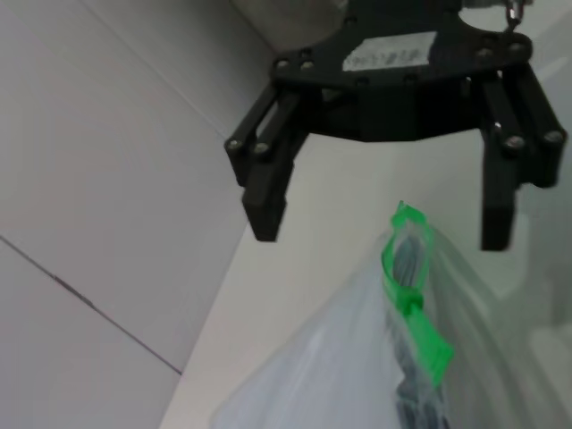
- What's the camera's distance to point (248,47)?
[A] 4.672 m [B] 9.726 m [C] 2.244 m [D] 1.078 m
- [D] 1.078 m
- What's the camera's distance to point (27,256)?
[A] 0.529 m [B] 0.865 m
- [A] 0.529 m
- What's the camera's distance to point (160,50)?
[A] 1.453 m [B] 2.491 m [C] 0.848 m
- [C] 0.848 m
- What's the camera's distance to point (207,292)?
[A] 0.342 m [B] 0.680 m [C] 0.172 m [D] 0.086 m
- [B] 0.680 m
